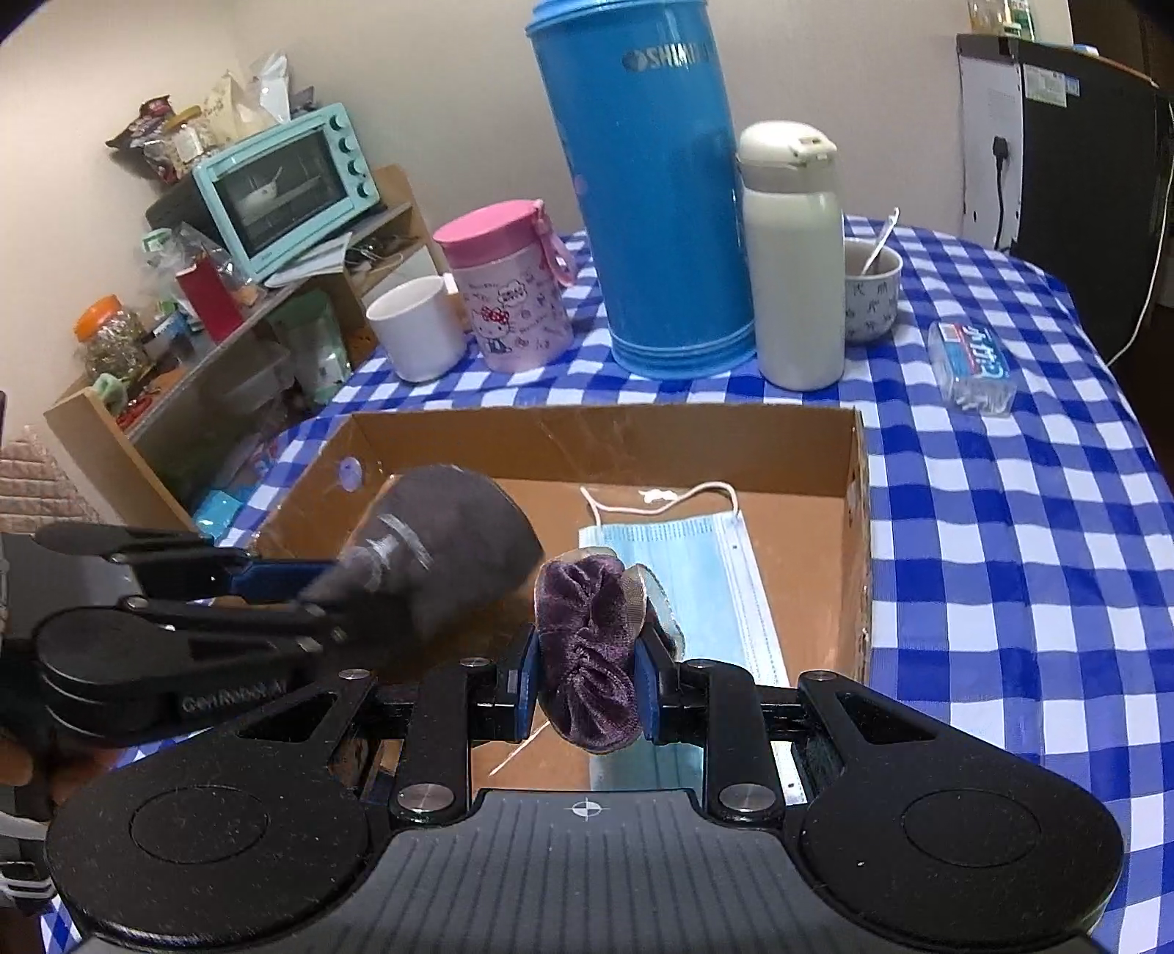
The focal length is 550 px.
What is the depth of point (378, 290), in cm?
109.9
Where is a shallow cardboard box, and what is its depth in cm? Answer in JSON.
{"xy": [797, 465], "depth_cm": 28.8}
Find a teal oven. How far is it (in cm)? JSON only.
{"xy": [291, 183], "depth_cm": 91.2}
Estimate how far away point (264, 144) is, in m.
0.786
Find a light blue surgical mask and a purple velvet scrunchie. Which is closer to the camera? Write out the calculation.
Light blue surgical mask: at (703, 564), depth: about 28.4 cm
Purple velvet scrunchie: at (588, 697), depth: about 12.4 cm
Comparison: 12.4 < 28.4
Answer: purple velvet scrunchie
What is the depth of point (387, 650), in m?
0.194
